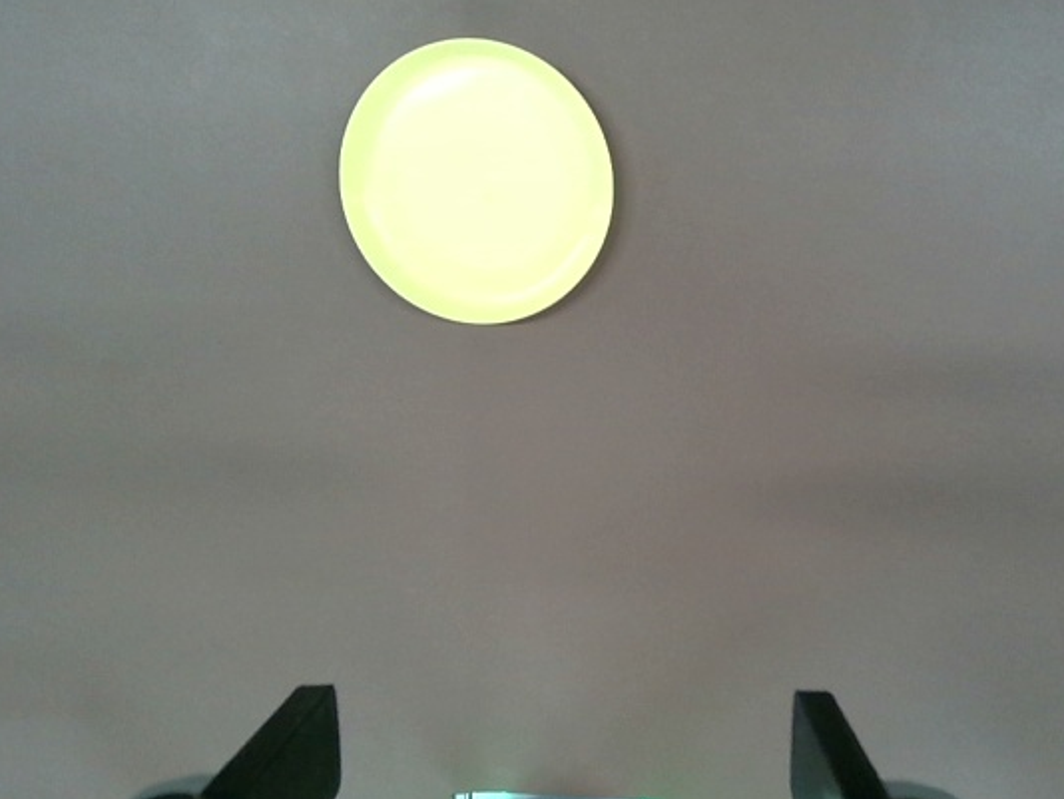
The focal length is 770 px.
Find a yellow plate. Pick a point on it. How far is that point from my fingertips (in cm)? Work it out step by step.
Where the fingertips would meet: at (573, 710), depth ~ 16.4 cm
Yellow plate: at (475, 158), depth ~ 52.8 cm
Forward = object depth - fingertip depth = 52.8 - 16.4 = 36.4 cm
Right of the fingertips ~ -9.2 cm
Down from the fingertips ~ -24.6 cm
Distance = sqrt(forward**2 + right**2 + down**2) = sqrt(36.4**2 + (-9.2)**2 + (-24.6)**2) = 44.9 cm
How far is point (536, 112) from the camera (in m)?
0.516
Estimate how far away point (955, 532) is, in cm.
61.9
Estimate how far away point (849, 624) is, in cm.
64.8
